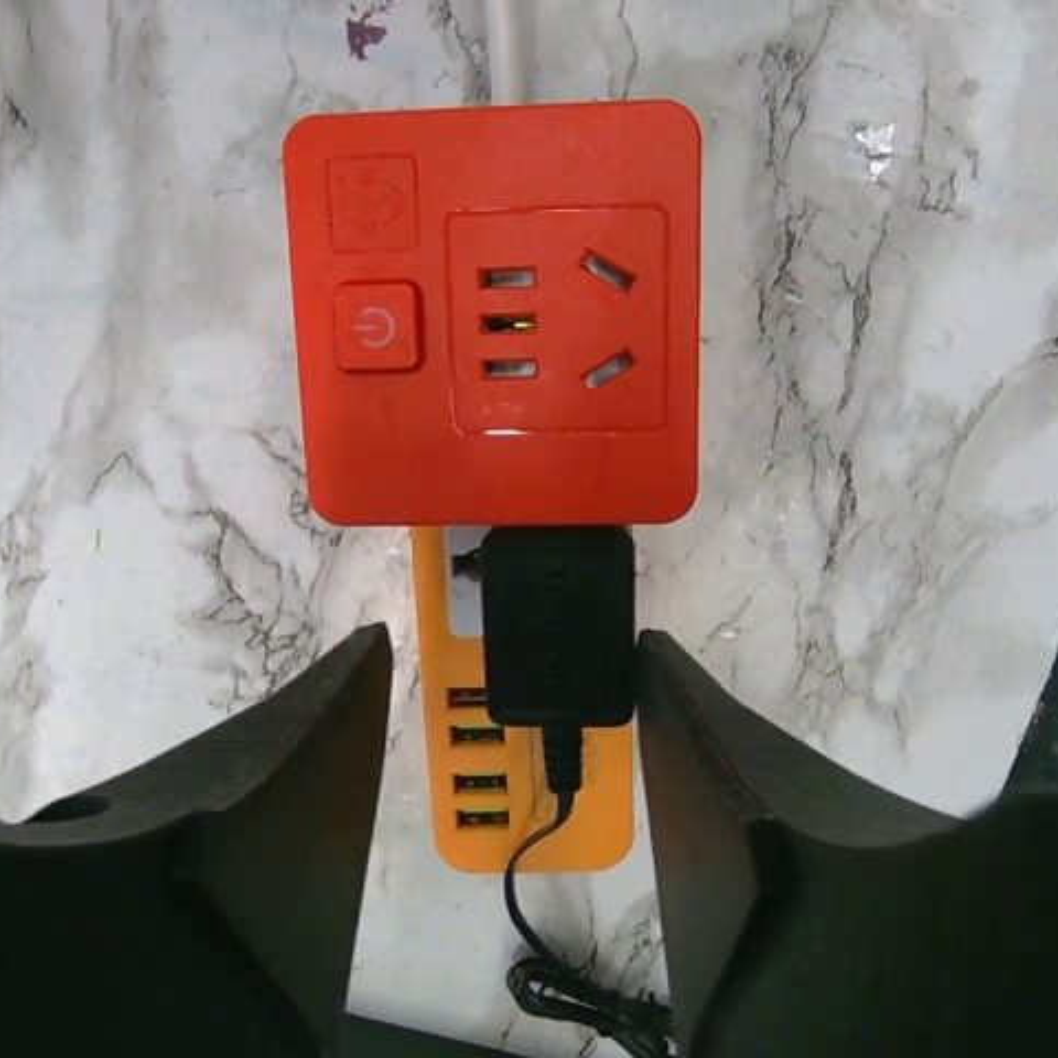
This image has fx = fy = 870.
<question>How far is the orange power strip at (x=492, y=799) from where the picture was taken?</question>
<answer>7.3 inches.</answer>
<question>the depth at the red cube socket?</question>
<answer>4.8 inches.</answer>
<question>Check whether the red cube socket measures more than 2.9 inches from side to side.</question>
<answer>No.</answer>
